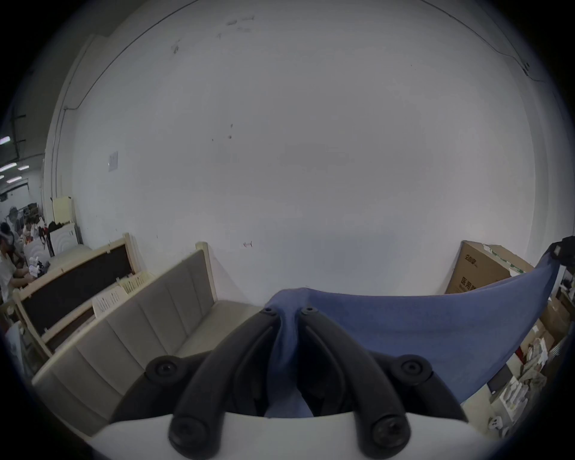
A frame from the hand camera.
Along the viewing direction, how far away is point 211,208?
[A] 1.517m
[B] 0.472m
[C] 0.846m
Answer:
C
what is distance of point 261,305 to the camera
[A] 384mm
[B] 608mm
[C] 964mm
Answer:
C
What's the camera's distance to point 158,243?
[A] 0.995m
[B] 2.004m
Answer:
A
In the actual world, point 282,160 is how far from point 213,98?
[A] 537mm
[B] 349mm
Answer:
A
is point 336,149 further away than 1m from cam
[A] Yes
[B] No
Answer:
B
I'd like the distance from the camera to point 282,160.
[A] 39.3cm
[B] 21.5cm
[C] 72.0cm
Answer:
C
